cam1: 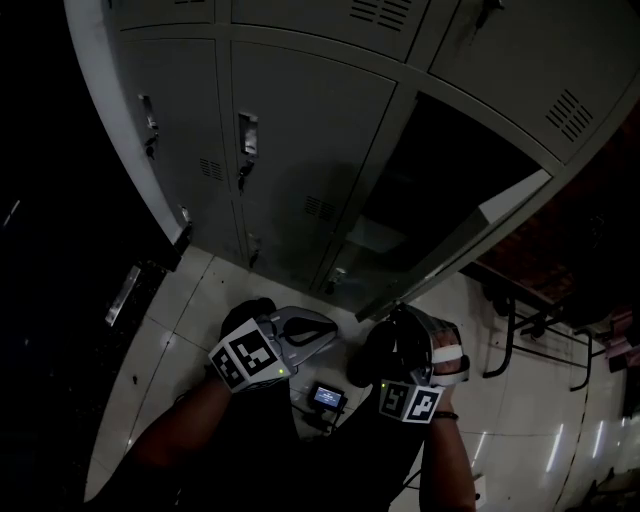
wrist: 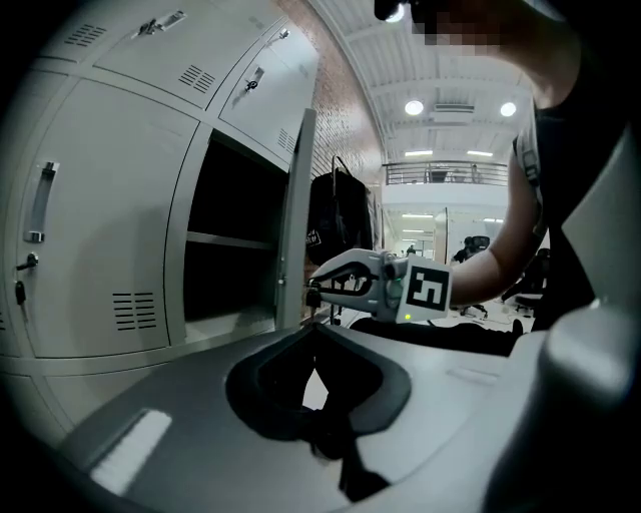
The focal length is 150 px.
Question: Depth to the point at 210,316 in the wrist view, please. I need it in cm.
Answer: About 31.3 cm

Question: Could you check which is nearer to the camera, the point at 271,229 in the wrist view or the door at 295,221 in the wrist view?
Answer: The door at 295,221 in the wrist view

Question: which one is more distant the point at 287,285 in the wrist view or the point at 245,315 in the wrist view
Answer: The point at 245,315 in the wrist view

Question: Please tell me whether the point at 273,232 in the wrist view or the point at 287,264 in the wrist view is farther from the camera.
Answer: The point at 273,232 in the wrist view

